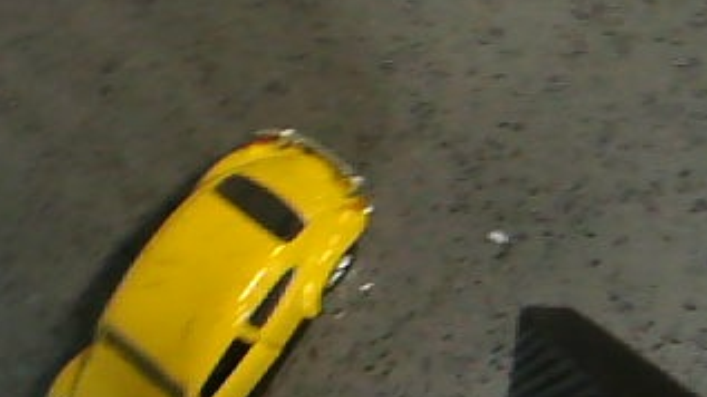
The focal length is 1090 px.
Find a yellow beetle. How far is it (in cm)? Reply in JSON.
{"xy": [215, 299], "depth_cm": 27.9}
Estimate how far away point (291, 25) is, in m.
0.337
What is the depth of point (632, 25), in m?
0.305
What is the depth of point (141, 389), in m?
0.288
